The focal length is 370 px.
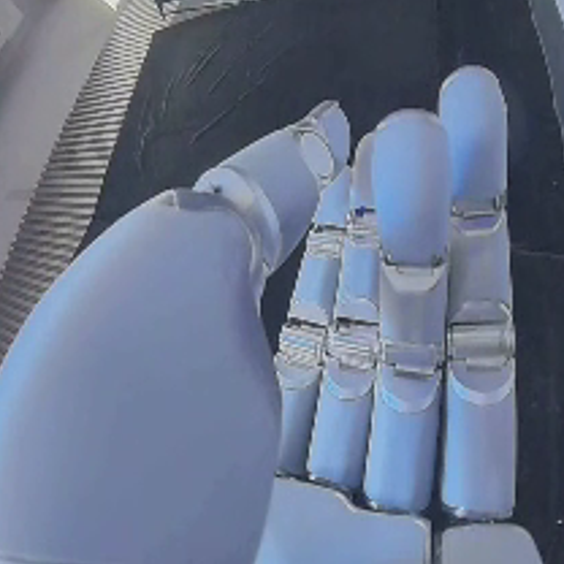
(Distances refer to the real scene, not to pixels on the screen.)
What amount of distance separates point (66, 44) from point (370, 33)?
1542mm

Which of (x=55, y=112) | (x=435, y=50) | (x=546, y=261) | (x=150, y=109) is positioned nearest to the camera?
(x=546, y=261)

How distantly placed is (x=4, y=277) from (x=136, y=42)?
0.947 metres

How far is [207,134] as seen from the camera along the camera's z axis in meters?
1.013

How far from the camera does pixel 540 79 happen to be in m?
0.775

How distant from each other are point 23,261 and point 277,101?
3.329ft

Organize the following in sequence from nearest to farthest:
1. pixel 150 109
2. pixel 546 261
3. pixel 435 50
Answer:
pixel 546 261, pixel 435 50, pixel 150 109

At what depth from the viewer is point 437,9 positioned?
3.047ft

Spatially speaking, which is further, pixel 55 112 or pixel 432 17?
pixel 55 112

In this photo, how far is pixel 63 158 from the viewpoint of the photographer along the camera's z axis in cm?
123.6

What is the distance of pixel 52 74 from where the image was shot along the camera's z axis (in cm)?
148.3

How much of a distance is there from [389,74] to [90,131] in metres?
1.064

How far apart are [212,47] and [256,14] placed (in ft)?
0.583

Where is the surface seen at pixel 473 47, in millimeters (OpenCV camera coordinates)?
(531, -498, 857)

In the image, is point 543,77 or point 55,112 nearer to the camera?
point 543,77

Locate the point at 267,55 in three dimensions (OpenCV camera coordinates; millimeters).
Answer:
(-37, -558, 1050)

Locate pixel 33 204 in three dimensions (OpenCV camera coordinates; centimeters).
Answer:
(-96.6, -23.9, 121.6)

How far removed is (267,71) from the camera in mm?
1028

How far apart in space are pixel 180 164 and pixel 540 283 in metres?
0.940

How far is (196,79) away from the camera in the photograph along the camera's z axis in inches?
43.73

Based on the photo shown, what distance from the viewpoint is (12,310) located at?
3.544ft

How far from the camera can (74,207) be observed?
44.01 inches

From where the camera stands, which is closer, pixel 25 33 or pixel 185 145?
pixel 185 145
